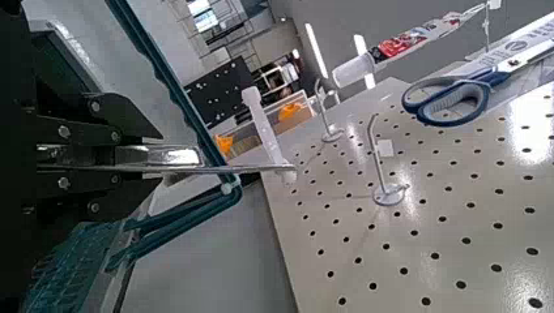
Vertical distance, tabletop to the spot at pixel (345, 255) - 3.0 centimeters
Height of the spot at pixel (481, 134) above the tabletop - 2.9 centimeters
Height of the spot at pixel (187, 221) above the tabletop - 13.6 centimeters
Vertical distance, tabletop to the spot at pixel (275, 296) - 0.0 centimeters
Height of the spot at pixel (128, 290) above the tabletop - 0.0 centimeters
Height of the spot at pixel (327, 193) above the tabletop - 3.0 centimeters
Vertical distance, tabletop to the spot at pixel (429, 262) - 3.0 centimeters
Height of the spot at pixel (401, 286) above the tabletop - 3.0 centimeters
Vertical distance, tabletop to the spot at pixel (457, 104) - 10.9 centimeters
